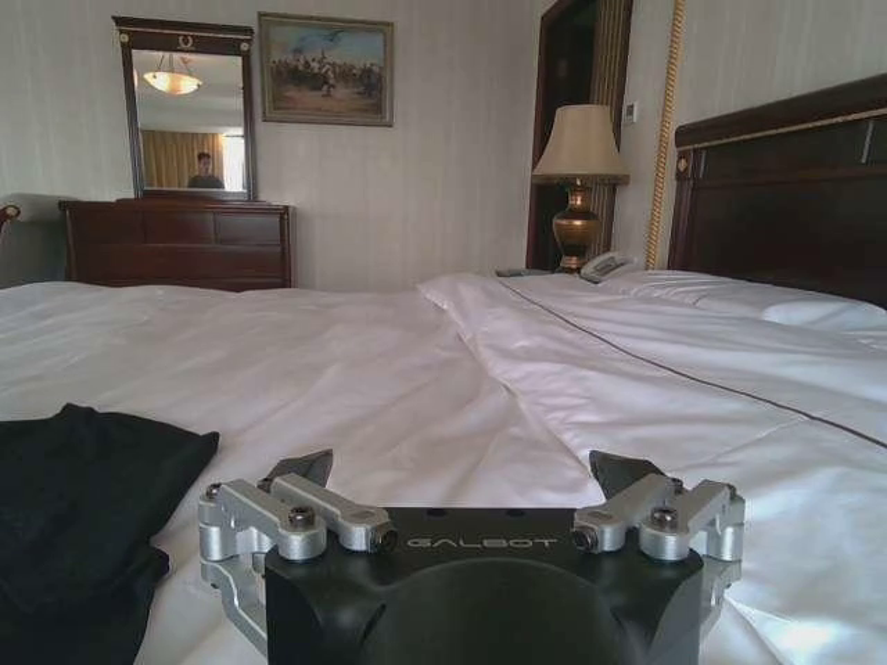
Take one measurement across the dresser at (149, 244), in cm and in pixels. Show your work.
Physical size ≈ 116.1 cm
Opposite edges: (68, 244), (291, 244)
Size in the image = 291 - 68 = 223 px
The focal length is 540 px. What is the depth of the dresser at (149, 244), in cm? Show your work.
Distance from the camera = focal length * physical size / size in the image = 540 * 116.1 / 223 = 281.1 cm
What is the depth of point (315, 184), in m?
3.46
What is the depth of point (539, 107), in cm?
350.6
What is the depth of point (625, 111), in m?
2.46
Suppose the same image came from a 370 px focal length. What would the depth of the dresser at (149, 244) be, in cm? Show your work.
Distance from the camera = focal length * physical size / size in the image = 370 * 116.1 / 223 = 192.6 cm
